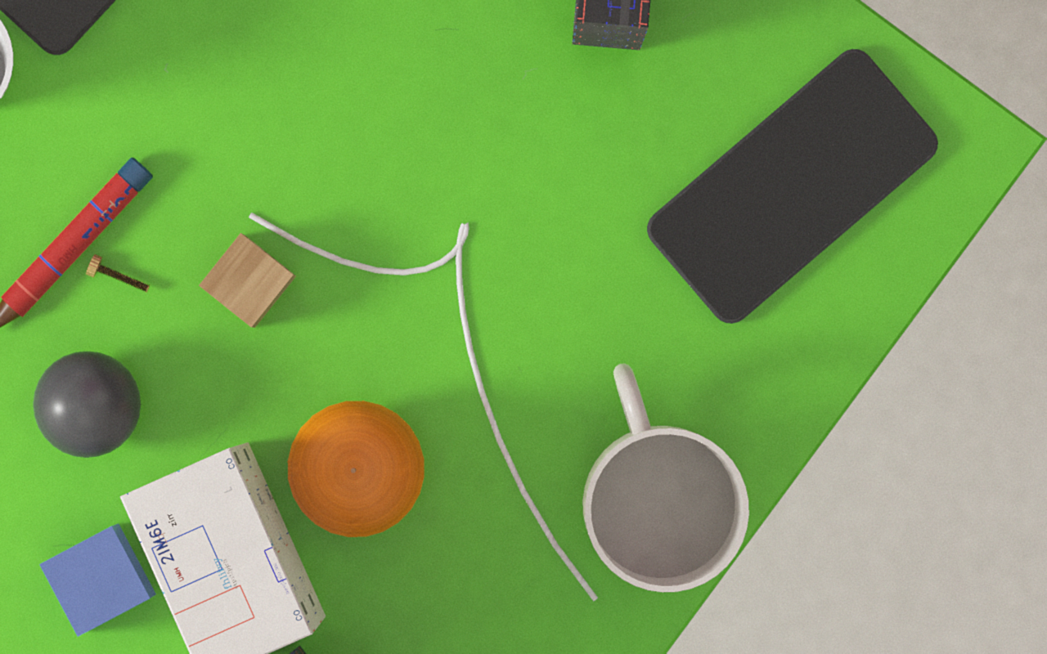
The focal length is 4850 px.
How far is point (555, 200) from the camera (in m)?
2.598
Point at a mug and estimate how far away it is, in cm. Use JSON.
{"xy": [663, 502], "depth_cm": 259.3}
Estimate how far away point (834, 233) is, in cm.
259.0
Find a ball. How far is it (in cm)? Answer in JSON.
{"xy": [87, 404], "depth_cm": 254.1}
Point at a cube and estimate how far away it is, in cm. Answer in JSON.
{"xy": [247, 280], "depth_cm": 256.2}
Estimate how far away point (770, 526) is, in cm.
335.8
